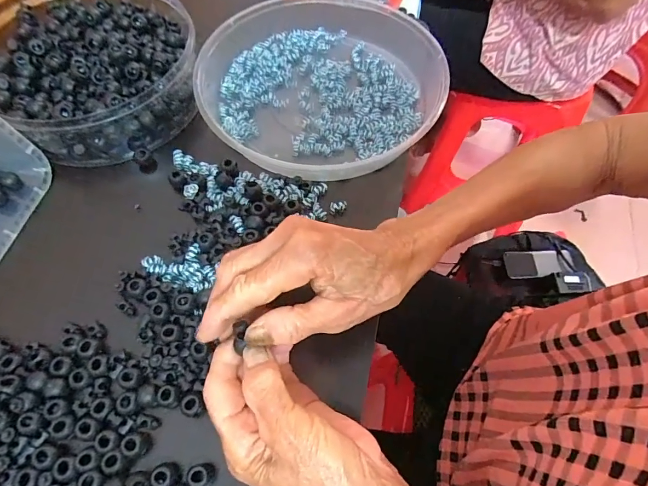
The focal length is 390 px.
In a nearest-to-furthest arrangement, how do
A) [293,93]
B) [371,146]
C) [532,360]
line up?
[532,360], [371,146], [293,93]

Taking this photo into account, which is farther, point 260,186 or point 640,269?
point 640,269

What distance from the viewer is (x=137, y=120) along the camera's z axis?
1.146 ft

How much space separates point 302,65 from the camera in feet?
1.38

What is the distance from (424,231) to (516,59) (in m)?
0.63

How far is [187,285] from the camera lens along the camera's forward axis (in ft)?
0.98

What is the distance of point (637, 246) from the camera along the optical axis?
790 millimetres

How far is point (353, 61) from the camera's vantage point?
1.388 feet

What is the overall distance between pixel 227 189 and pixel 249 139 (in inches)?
2.47

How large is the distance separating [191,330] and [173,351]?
0.02 meters

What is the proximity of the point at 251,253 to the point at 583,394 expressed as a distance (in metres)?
0.24

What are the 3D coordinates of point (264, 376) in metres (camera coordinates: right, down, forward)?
(-0.032, 0.072, 0.205)

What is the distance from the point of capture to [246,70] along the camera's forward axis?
0.41m

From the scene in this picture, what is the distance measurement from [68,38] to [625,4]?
2.431 ft

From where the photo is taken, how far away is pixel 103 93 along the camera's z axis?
347mm

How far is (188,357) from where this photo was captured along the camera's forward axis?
0.27 meters

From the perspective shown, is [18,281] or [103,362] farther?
[18,281]

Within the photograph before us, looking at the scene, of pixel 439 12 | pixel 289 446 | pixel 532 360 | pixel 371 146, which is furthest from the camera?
pixel 439 12

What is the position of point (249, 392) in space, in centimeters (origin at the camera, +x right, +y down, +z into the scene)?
(-4.0, 8.1, 20.3)

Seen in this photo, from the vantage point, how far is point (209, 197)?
1.109 ft

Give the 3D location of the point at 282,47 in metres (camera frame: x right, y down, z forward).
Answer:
(-0.044, -0.210, 0.432)

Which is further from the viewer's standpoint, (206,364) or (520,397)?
(520,397)
